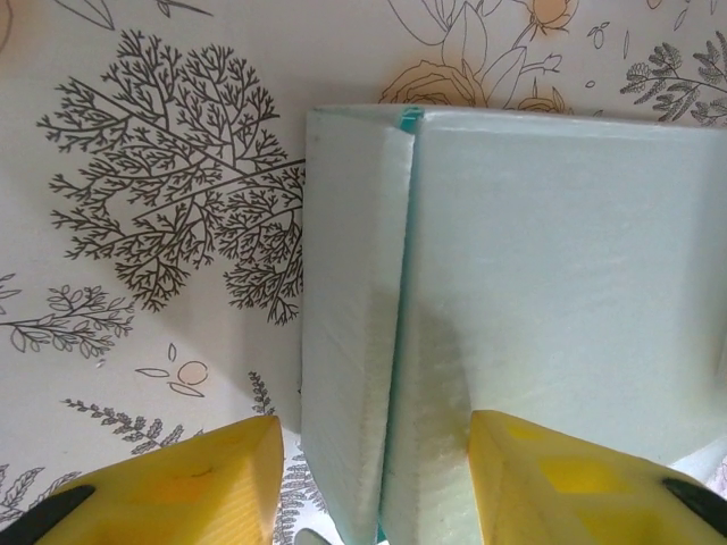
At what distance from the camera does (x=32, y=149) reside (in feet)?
0.275

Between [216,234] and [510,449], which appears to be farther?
[216,234]

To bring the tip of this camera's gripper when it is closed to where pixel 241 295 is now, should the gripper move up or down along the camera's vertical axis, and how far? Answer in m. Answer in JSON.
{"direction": "up", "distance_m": 0.029}

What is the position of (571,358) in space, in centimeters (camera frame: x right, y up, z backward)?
(5.5, -2.3, -11.8)

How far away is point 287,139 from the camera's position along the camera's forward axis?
0.106 meters

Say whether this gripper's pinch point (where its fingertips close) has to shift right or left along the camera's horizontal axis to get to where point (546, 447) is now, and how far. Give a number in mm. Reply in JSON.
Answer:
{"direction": "right", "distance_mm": 28}

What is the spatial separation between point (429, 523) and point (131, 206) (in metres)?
0.097

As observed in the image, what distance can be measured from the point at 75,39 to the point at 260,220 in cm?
5.0

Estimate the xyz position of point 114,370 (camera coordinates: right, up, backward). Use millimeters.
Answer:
(-61, -23, -106)

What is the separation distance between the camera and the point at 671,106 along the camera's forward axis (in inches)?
6.77

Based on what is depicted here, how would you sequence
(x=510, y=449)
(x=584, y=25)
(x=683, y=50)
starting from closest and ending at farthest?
(x=510, y=449) → (x=584, y=25) → (x=683, y=50)

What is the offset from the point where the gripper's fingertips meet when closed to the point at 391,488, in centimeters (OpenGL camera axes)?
(0.4, -1.4, -0.5)

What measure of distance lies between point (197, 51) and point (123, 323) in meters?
0.063

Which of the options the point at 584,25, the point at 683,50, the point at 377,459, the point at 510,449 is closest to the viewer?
the point at 510,449

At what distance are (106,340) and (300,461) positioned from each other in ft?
0.241

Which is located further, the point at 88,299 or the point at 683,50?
the point at 683,50

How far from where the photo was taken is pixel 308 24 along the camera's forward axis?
9.9cm

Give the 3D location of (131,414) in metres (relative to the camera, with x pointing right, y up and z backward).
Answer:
(-0.060, -0.036, -0.111)

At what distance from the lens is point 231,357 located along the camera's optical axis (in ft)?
0.391

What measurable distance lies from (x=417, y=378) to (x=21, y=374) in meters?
0.087

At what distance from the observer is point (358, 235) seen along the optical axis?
0.086 m

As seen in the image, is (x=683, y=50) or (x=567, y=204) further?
(x=683, y=50)

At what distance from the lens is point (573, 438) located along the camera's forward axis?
76 millimetres

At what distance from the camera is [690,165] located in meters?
0.135

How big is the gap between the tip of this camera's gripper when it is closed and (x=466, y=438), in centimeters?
2.2

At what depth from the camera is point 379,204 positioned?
0.256 feet

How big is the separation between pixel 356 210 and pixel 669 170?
0.100 m
